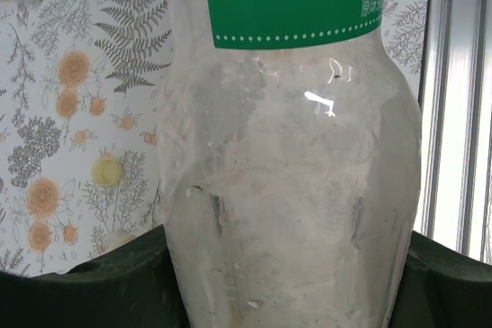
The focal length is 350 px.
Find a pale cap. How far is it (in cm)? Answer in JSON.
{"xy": [109, 171], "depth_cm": 37.1}
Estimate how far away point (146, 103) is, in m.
0.372
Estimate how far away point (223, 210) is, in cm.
6.6
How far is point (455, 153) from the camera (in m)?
0.309
